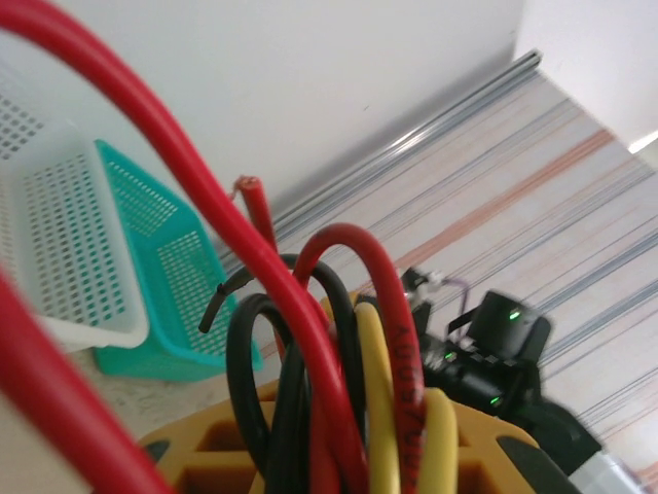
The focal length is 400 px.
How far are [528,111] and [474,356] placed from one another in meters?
0.749

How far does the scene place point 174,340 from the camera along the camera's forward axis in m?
0.644

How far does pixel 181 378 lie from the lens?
56.2 centimetres

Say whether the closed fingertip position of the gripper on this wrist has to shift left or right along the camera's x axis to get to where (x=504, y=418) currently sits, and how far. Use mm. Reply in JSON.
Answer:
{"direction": "right", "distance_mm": 171}

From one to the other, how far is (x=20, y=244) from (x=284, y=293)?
1.690ft

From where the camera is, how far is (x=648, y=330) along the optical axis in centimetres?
71.5

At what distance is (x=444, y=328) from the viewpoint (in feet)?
2.665

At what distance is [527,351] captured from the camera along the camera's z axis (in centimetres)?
39.4

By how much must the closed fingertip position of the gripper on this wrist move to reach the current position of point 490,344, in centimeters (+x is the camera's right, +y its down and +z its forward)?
(16.3, 6.4, 29.9)

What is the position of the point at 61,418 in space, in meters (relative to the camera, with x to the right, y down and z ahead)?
(-0.026, 0.017, 0.039)

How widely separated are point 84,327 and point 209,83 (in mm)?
480

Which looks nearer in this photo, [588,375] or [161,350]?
[161,350]

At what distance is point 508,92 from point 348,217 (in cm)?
49.3

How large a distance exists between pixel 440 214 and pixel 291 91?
0.417 m

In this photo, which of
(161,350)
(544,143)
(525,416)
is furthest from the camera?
(544,143)

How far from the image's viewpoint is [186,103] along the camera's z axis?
0.674m

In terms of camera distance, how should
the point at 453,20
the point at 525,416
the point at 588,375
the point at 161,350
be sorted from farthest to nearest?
1. the point at 453,20
2. the point at 588,375
3. the point at 161,350
4. the point at 525,416

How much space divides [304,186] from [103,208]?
0.607m

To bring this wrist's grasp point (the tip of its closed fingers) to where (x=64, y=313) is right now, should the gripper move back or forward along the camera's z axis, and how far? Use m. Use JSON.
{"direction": "forward", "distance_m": 0.316}

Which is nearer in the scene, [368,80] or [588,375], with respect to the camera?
[588,375]

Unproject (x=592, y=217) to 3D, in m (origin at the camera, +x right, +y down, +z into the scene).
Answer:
(0.546, -0.055, 0.809)

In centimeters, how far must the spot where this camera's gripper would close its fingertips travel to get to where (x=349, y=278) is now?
81.2

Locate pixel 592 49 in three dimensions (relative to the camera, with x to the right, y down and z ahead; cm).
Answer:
(77.9, -56.5, 115.3)

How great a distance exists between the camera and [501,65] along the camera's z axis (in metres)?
1.025

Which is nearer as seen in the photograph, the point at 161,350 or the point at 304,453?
the point at 304,453

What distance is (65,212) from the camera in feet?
1.562

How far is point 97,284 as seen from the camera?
42.5cm
